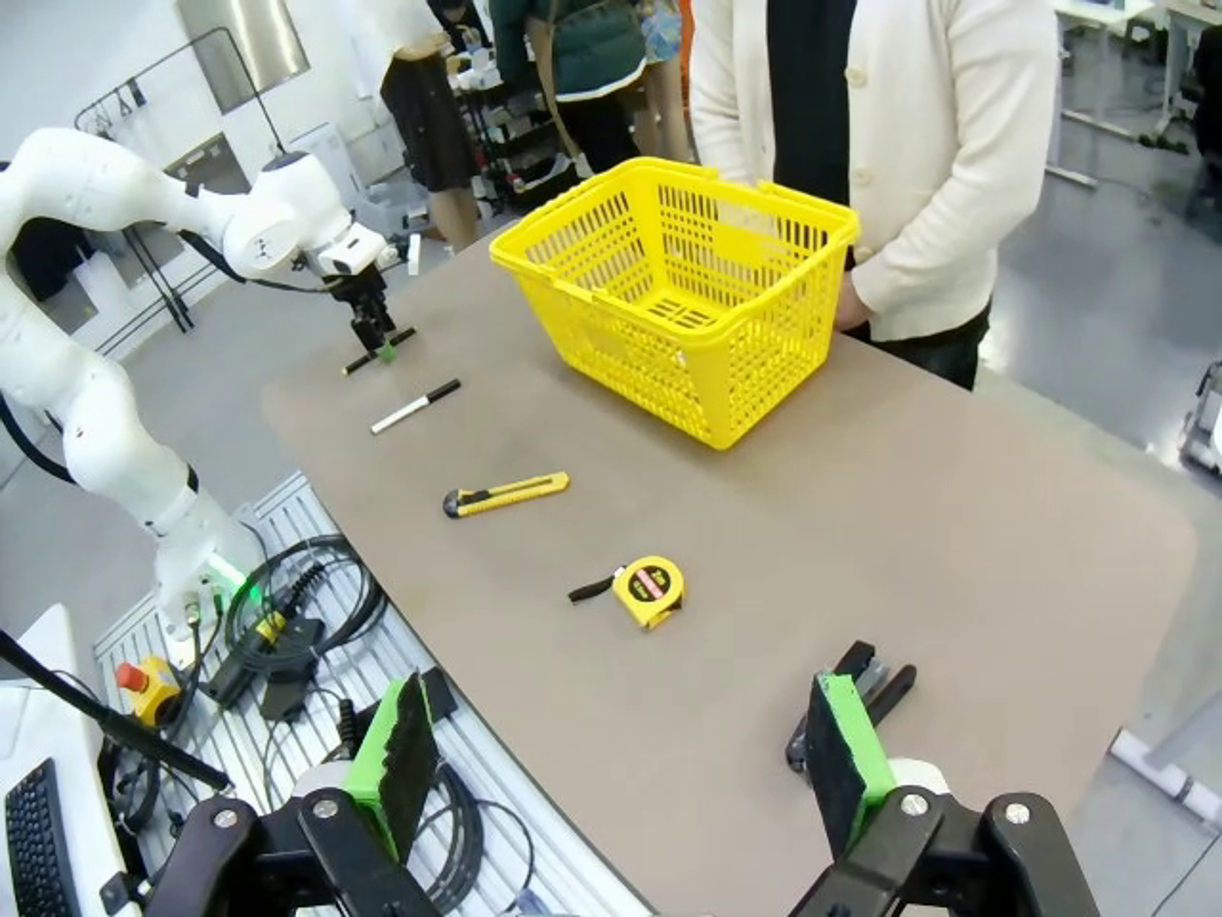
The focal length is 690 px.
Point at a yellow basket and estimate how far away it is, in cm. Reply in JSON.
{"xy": [680, 285], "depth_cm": 91.1}
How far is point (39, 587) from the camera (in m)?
2.295
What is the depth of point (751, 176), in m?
0.878
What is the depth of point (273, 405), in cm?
100.8
